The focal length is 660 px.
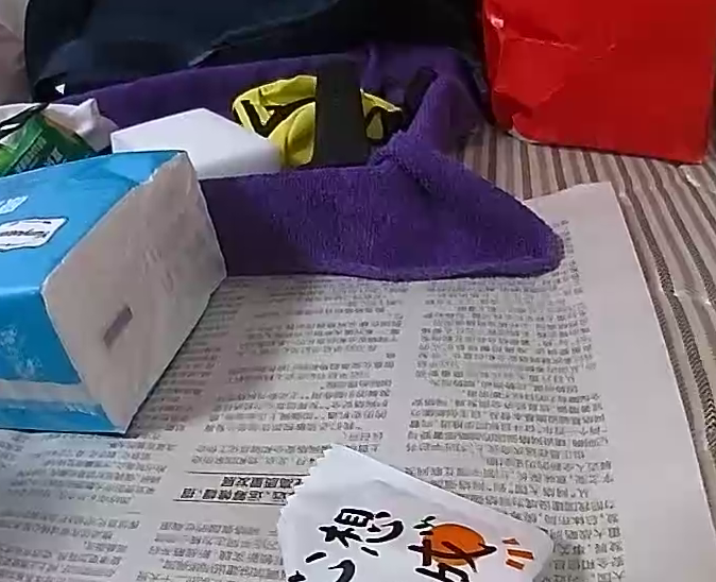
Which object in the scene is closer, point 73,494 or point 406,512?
point 406,512

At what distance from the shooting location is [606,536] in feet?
0.415

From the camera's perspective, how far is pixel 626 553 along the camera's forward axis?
0.122 metres

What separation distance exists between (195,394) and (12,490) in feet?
0.207

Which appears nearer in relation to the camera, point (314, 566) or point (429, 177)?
point (314, 566)

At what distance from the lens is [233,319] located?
222 millimetres

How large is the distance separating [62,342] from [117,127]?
30.0 centimetres

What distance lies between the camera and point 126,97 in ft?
1.411

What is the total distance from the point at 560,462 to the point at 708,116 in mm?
234

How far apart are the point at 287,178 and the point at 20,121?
0.242m

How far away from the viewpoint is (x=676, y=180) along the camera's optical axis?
29.3 centimetres

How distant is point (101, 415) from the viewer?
6.74 inches

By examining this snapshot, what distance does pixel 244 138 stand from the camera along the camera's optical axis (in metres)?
0.272

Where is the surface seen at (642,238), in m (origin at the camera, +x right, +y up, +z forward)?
(0.110, 0.025, 0.241)

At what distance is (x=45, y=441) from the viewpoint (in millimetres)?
183

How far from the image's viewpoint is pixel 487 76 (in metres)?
0.348

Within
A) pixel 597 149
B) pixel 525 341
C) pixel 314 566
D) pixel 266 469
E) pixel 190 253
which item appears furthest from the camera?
pixel 597 149

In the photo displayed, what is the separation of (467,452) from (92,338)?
0.338 feet

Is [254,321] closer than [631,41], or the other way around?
[254,321]

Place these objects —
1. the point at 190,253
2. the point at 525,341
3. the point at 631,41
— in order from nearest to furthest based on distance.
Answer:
the point at 525,341, the point at 190,253, the point at 631,41

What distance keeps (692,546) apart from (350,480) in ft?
0.253

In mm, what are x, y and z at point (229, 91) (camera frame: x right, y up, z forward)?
(-84, 135, 416)

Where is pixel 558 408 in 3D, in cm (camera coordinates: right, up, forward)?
(5.2, -3.0, 16.4)
